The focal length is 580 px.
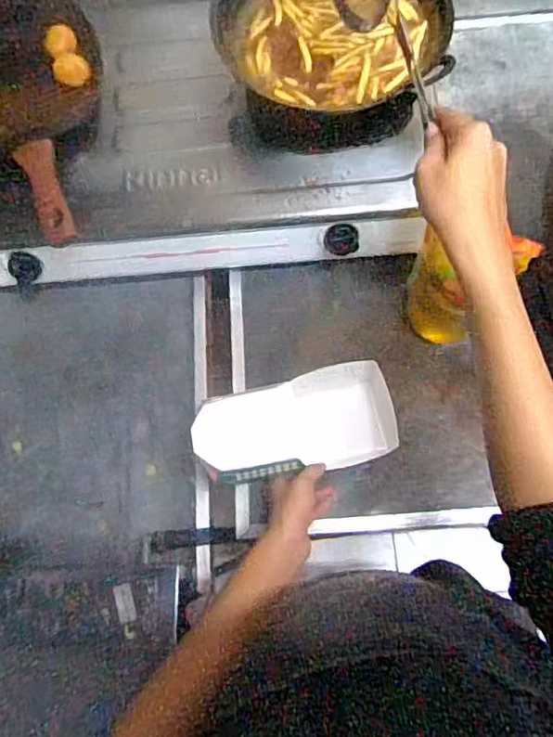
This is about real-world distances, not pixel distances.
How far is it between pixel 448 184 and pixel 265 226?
370 millimetres

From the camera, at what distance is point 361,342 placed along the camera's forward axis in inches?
31.17

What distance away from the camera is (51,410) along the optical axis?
803mm

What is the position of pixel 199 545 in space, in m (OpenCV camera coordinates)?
(-0.094, 0.216, 0.715)

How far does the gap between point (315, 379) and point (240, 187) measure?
0.904 feet

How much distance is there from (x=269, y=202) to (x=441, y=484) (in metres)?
0.428

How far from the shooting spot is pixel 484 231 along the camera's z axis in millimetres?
440

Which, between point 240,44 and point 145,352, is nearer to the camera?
point 240,44

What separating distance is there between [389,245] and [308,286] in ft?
0.393

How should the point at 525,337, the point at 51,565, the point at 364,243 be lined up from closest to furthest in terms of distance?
the point at 525,337 < the point at 51,565 < the point at 364,243

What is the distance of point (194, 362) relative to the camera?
80.6 cm

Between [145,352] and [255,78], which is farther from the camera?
[145,352]

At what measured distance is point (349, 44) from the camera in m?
0.714

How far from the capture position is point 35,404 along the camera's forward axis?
0.803 metres

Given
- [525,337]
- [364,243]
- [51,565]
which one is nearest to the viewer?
[525,337]

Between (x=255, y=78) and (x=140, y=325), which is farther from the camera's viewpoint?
(x=140, y=325)

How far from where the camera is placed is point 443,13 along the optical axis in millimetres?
664

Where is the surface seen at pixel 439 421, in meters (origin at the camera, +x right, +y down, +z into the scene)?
(0.211, 0.069, 0.757)

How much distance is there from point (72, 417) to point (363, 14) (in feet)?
2.050

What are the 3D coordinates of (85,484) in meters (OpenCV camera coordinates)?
(-0.245, 0.148, 0.751)

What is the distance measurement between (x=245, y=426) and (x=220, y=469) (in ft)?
0.203

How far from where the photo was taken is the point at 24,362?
0.821m

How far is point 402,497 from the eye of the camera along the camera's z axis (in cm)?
72.9
